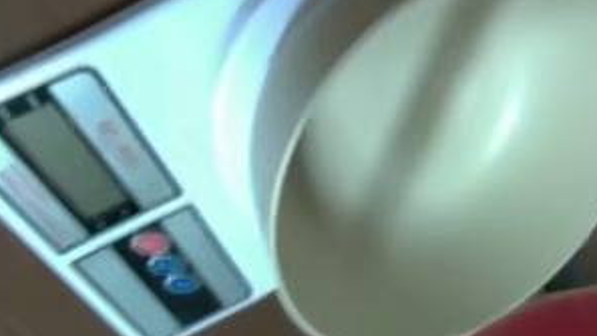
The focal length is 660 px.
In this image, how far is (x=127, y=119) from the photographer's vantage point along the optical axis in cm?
26.0

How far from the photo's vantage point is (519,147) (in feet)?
0.99

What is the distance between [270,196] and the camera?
0.632ft

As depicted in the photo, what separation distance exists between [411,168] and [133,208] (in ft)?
0.40

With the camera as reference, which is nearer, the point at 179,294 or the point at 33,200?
the point at 33,200

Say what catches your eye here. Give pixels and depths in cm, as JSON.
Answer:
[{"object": "empty cream bowl", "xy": [455, 143], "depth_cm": 30.6}, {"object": "white scale", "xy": [73, 182], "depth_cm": 26.7}]

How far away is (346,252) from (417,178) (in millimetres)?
50

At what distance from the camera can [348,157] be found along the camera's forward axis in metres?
0.29

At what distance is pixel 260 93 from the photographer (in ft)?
0.74

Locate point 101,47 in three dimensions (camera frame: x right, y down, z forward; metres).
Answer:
(-0.066, -0.041, 0.243)

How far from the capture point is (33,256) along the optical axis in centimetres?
29.6

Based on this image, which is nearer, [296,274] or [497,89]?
[296,274]

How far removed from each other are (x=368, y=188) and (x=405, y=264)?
0.132 feet

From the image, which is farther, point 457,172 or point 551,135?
point 457,172

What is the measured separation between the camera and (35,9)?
0.817 feet

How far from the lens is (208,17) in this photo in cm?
25.0

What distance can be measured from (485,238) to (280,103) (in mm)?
150

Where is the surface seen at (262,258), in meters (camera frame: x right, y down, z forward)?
(-0.016, 0.044, 0.319)
